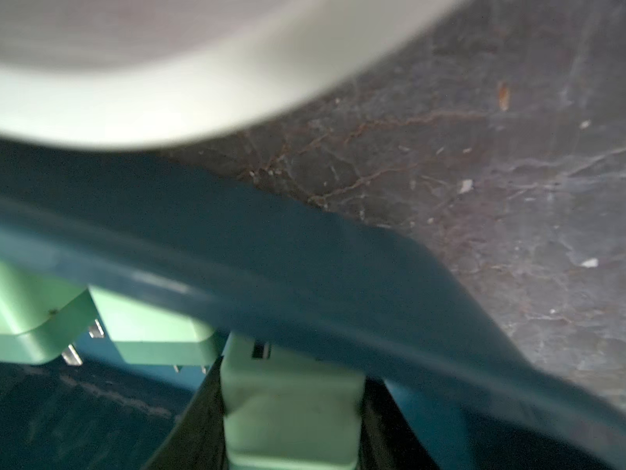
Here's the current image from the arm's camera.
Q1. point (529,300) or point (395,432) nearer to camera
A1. Point (395,432).

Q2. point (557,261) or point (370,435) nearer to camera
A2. Point (370,435).

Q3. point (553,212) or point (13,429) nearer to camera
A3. Point (553,212).

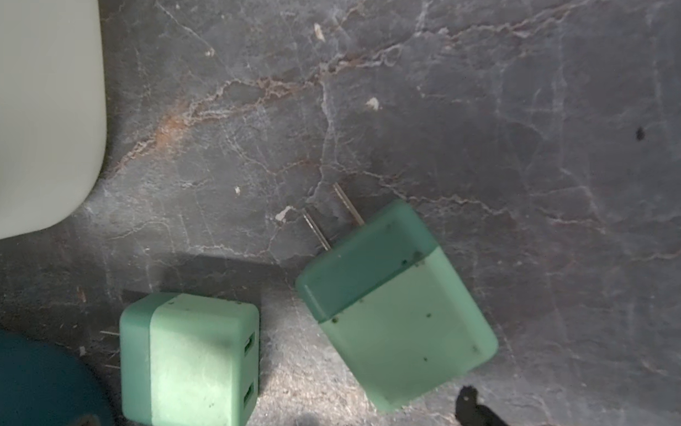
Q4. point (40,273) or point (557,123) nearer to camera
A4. Point (557,123).

